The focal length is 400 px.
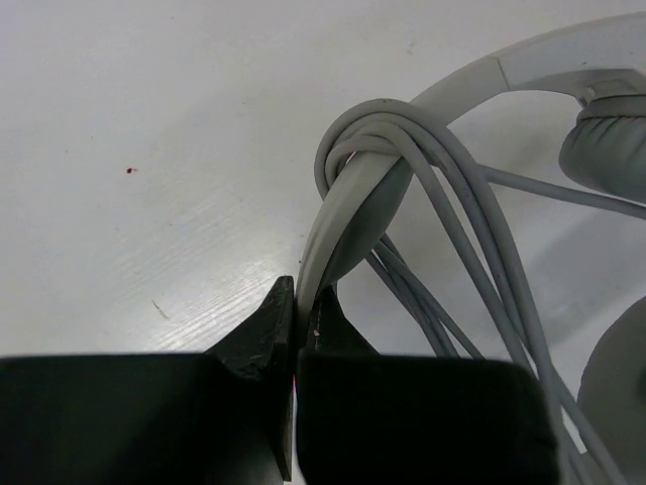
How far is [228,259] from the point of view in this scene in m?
0.30

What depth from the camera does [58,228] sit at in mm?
302

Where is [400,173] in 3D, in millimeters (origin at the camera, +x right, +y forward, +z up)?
(20, 105, 19)

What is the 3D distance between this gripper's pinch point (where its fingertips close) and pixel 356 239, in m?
0.04

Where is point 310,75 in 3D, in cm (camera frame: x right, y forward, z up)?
(-1.0, 30.4, 13.1)

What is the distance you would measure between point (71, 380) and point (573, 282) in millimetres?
350

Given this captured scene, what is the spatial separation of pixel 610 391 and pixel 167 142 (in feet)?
1.00

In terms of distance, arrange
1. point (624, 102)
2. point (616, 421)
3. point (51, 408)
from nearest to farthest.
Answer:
1. point (51, 408)
2. point (624, 102)
3. point (616, 421)

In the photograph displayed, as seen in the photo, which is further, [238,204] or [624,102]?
[238,204]

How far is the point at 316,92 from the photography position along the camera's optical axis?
0.997 feet

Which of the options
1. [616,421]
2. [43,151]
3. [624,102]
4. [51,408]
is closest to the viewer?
[51,408]

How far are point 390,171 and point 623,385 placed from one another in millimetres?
121

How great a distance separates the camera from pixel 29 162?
301 mm

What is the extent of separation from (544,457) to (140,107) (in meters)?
0.34

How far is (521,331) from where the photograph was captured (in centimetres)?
10.5

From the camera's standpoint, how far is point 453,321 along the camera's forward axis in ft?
0.99

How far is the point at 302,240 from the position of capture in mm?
304

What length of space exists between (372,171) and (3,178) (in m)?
0.33

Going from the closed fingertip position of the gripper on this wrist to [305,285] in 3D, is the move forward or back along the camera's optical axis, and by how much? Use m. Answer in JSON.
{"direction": "back", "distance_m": 0.035}

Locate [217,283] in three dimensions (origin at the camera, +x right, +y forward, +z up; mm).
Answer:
(-81, 304, -28)

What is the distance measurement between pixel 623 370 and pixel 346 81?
252 millimetres

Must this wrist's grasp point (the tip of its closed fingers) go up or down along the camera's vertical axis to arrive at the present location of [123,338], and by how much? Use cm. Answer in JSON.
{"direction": "down", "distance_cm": 5.5}

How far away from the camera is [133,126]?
302mm

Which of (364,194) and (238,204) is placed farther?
(238,204)

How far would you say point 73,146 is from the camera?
30.2 centimetres

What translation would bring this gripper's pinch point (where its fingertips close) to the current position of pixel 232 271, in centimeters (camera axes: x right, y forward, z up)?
(-6.3, 15.4, -0.3)
